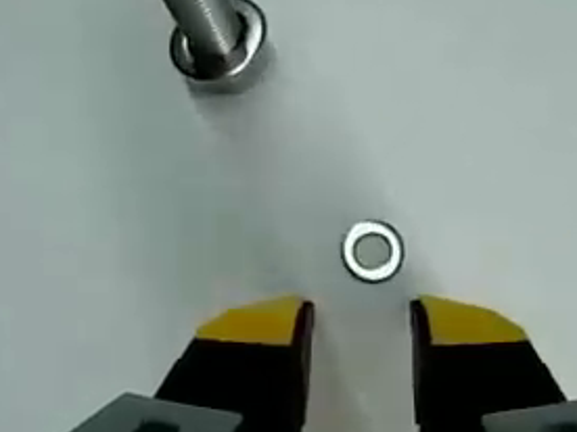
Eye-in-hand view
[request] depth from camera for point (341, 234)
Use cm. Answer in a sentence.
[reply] Judging by eye, point (341, 234) is 14.0 cm from the camera.
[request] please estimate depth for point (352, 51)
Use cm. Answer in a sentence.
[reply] The picture puts point (352, 51) at a depth of 15.3 cm.
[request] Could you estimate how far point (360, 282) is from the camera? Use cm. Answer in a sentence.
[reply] The depth of point (360, 282) is 13.5 cm.
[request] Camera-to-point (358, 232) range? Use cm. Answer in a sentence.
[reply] The estimated depth of point (358, 232) from the camera is 13.9 cm.
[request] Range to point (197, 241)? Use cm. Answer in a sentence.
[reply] From where the picture was taken, point (197, 241) is about 14.8 cm away.
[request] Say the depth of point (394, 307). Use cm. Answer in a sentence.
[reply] In camera coordinates, point (394, 307) has a depth of 13.2 cm.
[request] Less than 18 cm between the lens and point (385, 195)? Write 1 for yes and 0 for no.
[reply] 1
